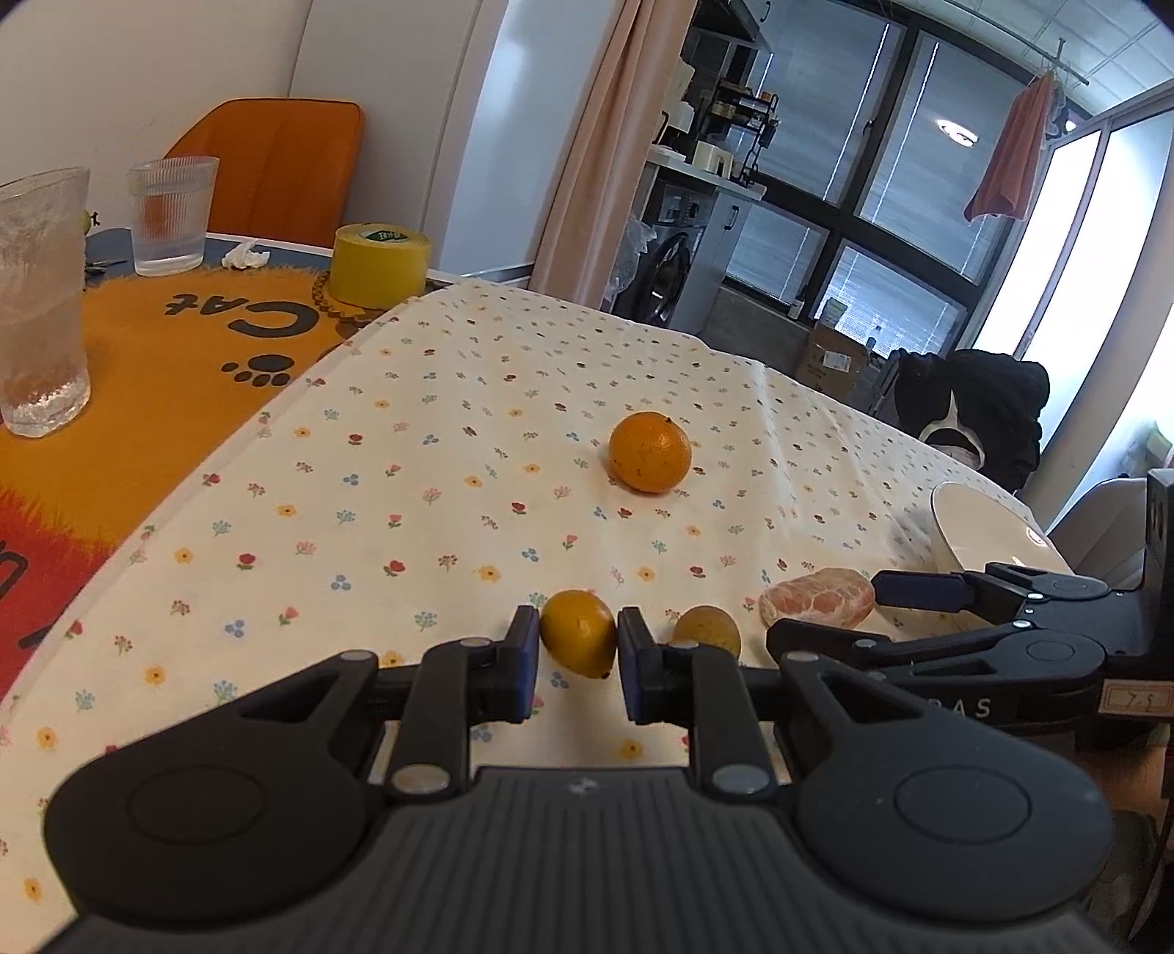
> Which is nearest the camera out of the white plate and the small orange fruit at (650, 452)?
the small orange fruit
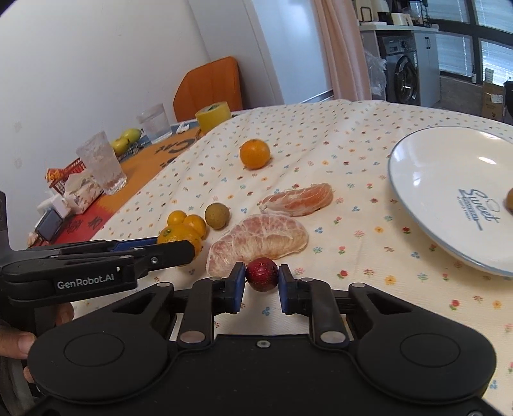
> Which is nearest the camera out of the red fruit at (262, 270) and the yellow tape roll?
the red fruit
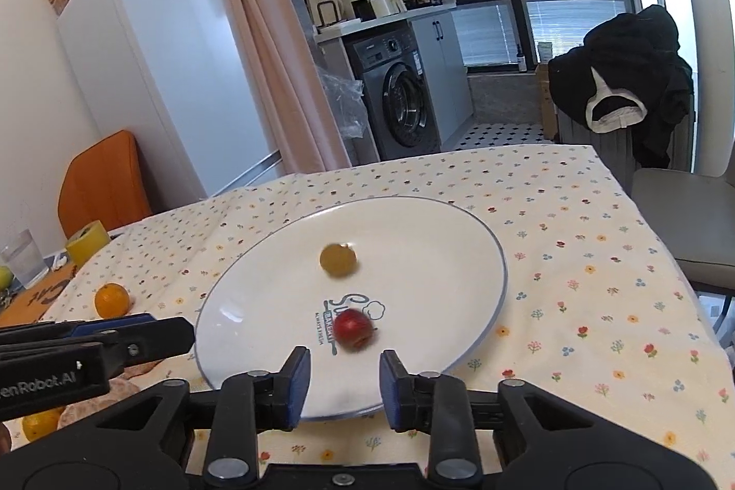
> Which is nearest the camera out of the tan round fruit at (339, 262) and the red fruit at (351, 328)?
the red fruit
